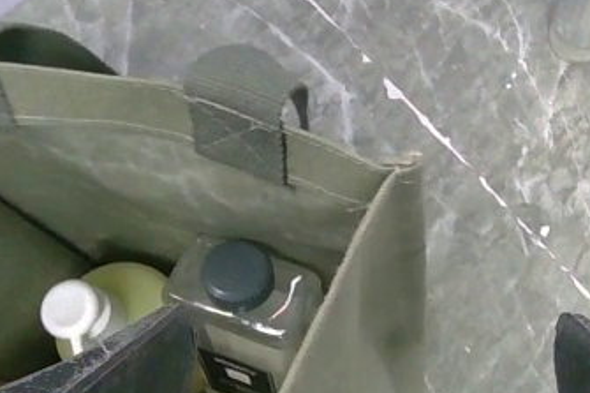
measured depth of the canvas bag at (340,392): 24.6cm.
gripper lateral delta to the canvas bag at (340,392): Left 1.5cm.
